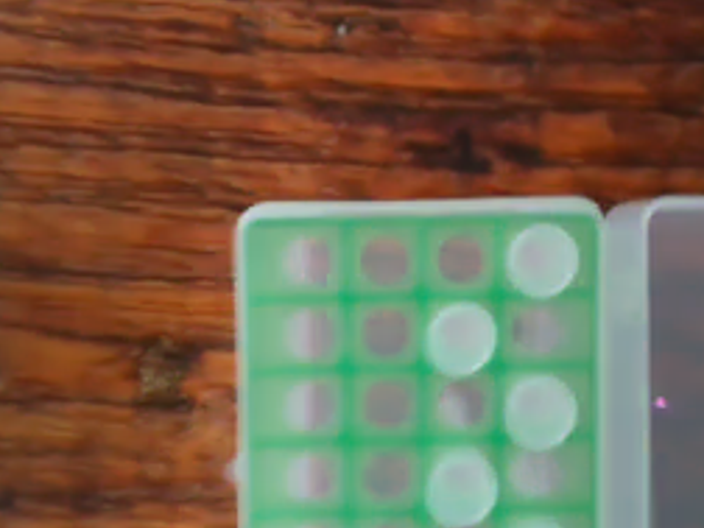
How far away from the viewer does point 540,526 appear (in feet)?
0.927

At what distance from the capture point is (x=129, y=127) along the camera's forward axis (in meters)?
0.420

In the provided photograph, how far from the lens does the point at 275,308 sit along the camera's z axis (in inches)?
11.25

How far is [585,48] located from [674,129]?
1.59 inches

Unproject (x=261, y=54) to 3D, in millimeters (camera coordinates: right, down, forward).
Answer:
(-29, -68, 417)

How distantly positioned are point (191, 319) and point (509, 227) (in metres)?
0.167

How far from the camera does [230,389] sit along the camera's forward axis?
421 millimetres

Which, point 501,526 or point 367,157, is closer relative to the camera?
point 501,526

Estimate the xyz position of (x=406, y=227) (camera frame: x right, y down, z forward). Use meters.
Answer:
(0.012, -0.008, 0.284)

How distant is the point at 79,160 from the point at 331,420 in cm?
17.4

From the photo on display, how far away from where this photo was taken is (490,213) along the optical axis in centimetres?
28.2

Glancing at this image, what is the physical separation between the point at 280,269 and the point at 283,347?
18 mm

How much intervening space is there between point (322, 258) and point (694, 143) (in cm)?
18.1

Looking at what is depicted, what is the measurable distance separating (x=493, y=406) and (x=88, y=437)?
18.6 centimetres

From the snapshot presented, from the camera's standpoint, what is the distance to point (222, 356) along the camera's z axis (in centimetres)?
42.1

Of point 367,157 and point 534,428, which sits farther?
point 367,157

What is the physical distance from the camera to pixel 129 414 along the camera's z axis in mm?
422

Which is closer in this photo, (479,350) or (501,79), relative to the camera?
(479,350)

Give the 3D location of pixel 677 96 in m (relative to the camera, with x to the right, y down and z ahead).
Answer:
(0.108, -0.056, 0.413)

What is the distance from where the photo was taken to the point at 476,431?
0.282m

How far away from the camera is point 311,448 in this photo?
285 mm
